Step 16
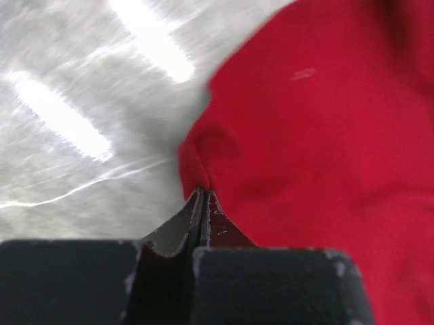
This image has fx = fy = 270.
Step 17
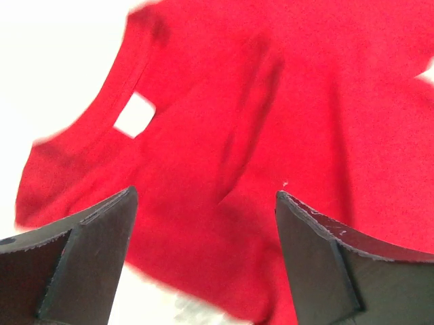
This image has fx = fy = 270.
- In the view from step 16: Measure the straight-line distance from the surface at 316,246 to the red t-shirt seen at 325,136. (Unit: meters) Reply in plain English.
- They're about 0.084 meters apart.
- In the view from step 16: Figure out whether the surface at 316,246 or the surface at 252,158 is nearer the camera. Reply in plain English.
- Pretty sure it's the surface at 252,158.
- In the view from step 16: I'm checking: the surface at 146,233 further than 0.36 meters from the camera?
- no
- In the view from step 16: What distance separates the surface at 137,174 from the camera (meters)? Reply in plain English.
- The depth is 0.166 meters.
